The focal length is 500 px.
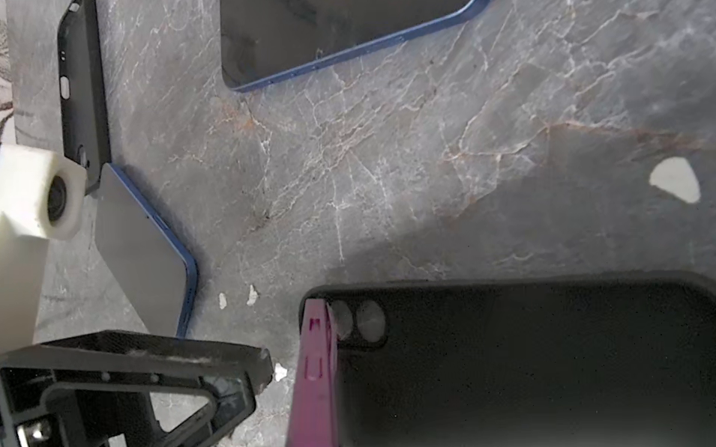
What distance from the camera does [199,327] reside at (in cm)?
30.1

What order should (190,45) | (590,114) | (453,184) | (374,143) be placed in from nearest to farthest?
1. (590,114)
2. (453,184)
3. (374,143)
4. (190,45)

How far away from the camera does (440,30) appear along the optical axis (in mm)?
187

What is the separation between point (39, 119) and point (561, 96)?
1.847 ft

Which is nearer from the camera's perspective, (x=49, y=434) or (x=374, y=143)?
(x=49, y=434)

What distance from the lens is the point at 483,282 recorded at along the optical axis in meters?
0.170

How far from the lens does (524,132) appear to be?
0.546 feet

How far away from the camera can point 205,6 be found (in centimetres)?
29.8

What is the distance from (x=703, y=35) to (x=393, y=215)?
10.2 centimetres

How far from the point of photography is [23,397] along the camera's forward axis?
0.147 meters

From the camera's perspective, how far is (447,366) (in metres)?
0.178

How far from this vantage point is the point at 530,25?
16.7 centimetres

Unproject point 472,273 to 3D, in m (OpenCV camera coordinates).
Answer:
(0.038, 0.017, 0.176)

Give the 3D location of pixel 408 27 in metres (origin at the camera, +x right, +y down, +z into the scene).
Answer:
(0.017, -0.063, 0.189)

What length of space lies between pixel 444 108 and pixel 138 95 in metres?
0.260

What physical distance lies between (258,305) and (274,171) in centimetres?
6.5

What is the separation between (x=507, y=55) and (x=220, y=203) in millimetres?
171

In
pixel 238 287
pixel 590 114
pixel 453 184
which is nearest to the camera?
pixel 590 114

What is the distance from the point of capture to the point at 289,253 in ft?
0.797

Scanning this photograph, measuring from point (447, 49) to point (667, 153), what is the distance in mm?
77

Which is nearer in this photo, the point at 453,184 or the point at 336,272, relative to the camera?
the point at 453,184

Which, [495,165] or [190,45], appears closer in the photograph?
[495,165]

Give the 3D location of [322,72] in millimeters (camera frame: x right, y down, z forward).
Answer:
(-16, -60, 230)
